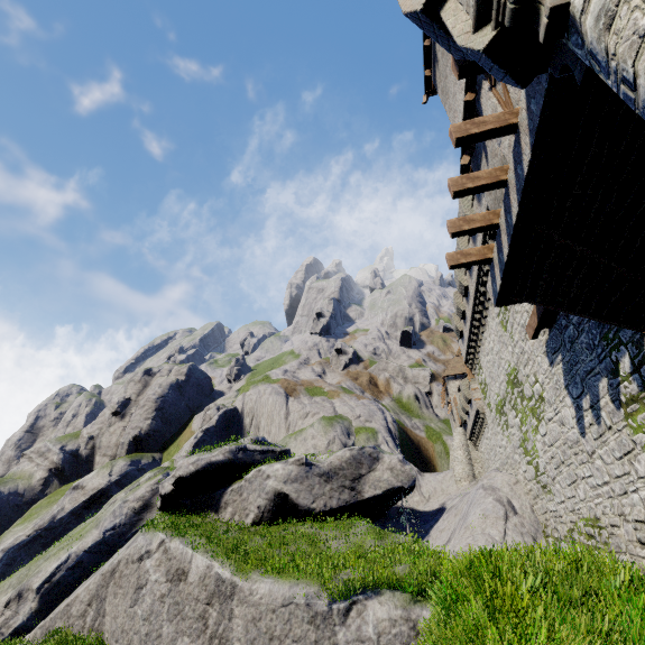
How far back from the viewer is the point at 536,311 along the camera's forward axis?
12.9 metres

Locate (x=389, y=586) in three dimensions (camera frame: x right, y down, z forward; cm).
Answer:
(283, 1092, 1485)

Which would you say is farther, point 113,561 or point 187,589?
point 113,561

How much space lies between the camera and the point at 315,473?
2648 cm

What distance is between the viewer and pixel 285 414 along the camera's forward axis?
52.0 meters

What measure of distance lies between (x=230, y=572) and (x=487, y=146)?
22.3 m

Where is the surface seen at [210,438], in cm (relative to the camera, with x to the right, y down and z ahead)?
(-1501, 1557, 4908)

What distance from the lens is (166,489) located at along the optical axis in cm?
2643

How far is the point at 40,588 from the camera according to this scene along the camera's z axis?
2859cm

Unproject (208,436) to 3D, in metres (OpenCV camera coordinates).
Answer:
(-15.20, 15.31, 48.74)

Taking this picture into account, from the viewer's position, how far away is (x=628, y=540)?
33.9 feet

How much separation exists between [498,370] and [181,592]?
22.2 metres

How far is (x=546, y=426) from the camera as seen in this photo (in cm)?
1583

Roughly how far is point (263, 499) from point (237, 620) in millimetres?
8134

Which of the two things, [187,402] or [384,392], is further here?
[187,402]

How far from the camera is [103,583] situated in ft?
76.2

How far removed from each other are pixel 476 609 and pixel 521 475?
1892cm

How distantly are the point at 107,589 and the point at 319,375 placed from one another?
4781 centimetres

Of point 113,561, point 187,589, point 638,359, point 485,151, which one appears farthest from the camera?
point 113,561

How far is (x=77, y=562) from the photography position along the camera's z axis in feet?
101

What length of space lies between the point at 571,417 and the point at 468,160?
10546 mm

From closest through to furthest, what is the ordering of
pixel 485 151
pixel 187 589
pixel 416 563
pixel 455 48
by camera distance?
pixel 455 48, pixel 485 151, pixel 416 563, pixel 187 589

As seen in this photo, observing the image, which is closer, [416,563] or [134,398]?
[416,563]
